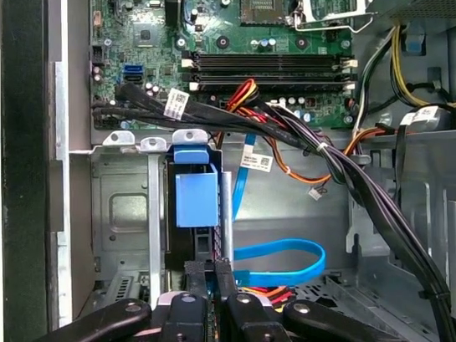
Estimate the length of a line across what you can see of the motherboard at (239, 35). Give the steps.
Real size ≈ 24.2 cm
Edge pixels: (91, 35), (350, 35)
Apparent size = 350 − 91 = 259 px
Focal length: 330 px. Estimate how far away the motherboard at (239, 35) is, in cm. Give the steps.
Distance = focal length × real size ÷ apparent size = 330 × 24.2 ÷ 259 = 30.8 cm
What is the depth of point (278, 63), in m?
0.302
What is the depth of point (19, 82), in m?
0.142
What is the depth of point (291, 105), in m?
0.306
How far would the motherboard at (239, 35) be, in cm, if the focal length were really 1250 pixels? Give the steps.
Distance = focal length × real size ÷ apparent size = 1250 × 24.2 ÷ 259 = 116.8 cm
